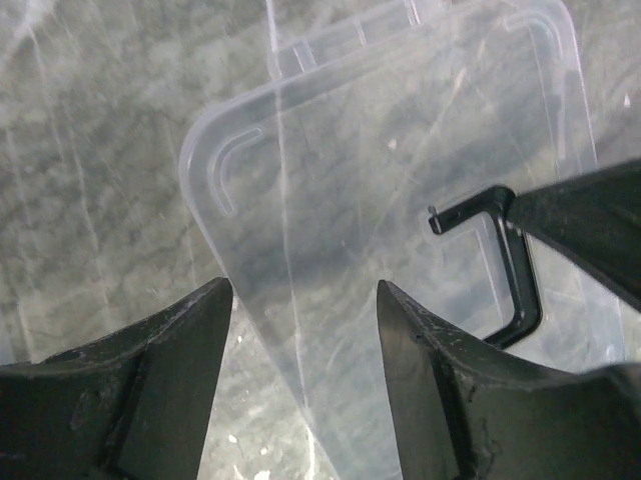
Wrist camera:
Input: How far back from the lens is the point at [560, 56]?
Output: 18.4cm
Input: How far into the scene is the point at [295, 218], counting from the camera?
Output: 16.7cm
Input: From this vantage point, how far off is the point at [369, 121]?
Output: 16.6cm
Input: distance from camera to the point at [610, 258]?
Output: 13.2cm
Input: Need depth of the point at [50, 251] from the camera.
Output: 14.4cm
